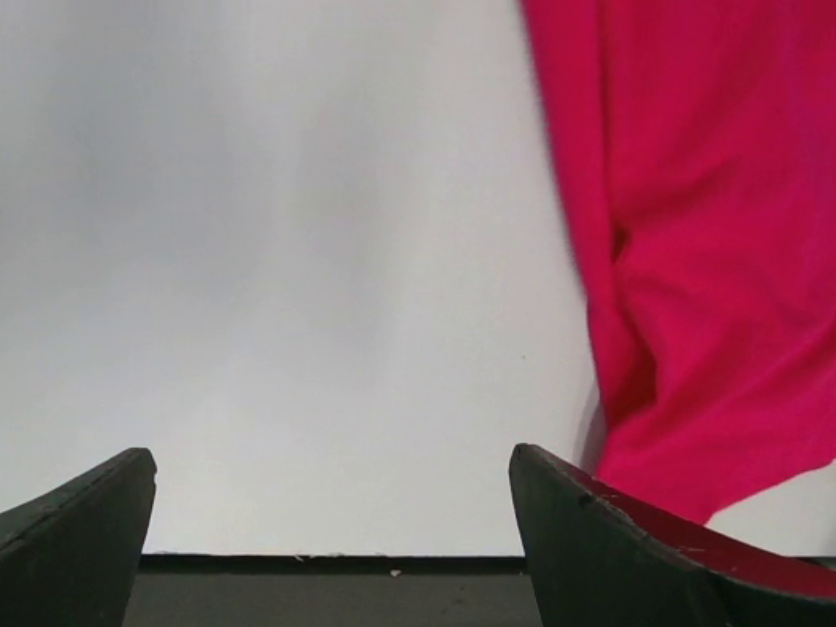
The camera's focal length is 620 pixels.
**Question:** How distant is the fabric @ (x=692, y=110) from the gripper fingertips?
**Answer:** 8.9 in

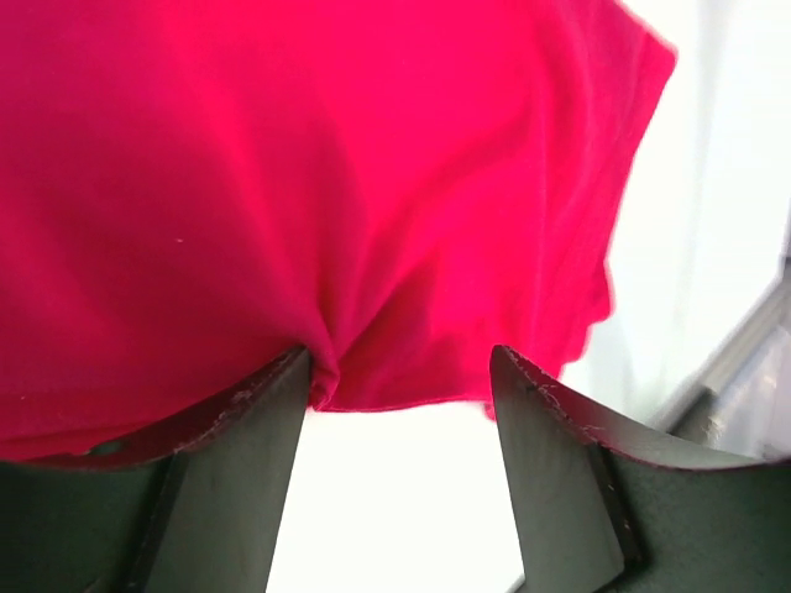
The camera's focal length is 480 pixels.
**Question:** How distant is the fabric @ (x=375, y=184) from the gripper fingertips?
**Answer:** 2.1 in

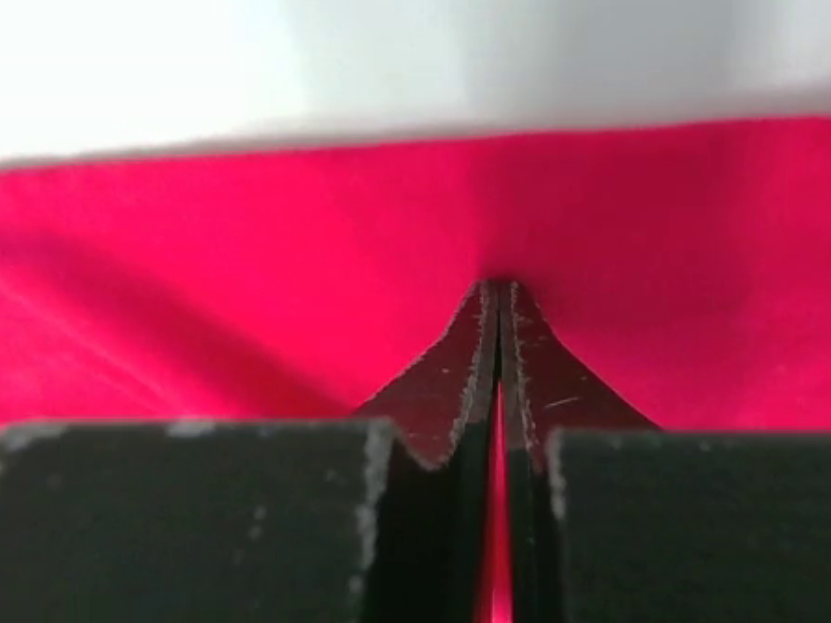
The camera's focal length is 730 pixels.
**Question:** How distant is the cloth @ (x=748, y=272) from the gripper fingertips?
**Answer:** 1.9 in

